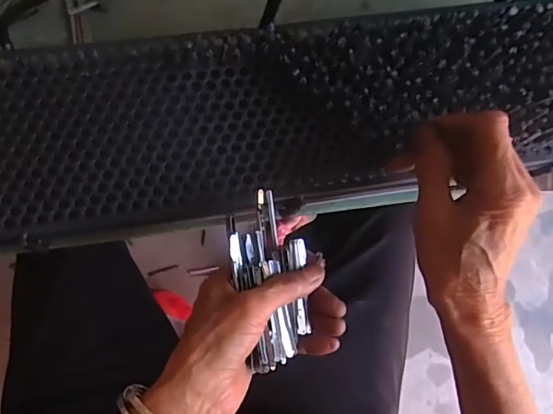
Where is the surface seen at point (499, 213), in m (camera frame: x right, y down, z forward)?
(0.129, 0.006, 0.296)

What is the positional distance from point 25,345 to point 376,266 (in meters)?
0.386

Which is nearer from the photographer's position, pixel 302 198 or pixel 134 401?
pixel 134 401

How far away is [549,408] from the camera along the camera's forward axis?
120.7cm

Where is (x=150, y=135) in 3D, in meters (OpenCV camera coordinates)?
(-0.099, -0.056, 0.358)

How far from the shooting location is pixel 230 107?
37.4 centimetres

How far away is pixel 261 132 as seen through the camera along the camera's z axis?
0.379 metres

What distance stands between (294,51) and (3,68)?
22.6cm

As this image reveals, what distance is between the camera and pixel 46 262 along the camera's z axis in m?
0.449

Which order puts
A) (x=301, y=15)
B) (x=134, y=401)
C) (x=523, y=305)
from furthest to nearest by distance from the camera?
(x=523, y=305) > (x=301, y=15) > (x=134, y=401)

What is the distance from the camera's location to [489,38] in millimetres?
419

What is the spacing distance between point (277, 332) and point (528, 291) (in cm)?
110.5

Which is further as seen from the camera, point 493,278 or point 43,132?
point 43,132

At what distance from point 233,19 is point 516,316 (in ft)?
3.515

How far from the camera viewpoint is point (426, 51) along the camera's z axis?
15.73 inches

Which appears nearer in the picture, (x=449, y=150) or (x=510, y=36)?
(x=449, y=150)

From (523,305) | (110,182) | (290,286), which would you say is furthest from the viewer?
(523,305)

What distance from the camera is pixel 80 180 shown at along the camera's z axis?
13.53 inches

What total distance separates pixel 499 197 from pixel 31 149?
0.325 metres

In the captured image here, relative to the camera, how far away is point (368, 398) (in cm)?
45.4

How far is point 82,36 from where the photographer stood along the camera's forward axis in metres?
0.425

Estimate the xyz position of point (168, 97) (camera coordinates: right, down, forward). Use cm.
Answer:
(-8.6, -8.5, 36.5)

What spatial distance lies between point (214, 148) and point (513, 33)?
0.263 metres
